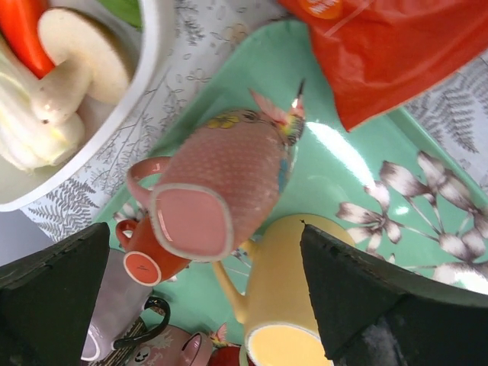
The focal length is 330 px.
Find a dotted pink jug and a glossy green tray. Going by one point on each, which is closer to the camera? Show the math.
Dotted pink jug: pixel (211, 200), depth ≈ 16.9 cm
Glossy green tray: pixel (346, 160), depth ≈ 23.6 cm
Compare the depths: 16.9 < 23.6
Answer: dotted pink jug
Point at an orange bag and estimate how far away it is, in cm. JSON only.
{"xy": [390, 45], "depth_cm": 17.5}
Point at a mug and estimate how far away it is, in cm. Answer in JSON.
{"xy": [152, 264], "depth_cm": 27.9}
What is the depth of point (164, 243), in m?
0.191
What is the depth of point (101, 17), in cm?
23.6
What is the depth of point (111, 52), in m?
0.216
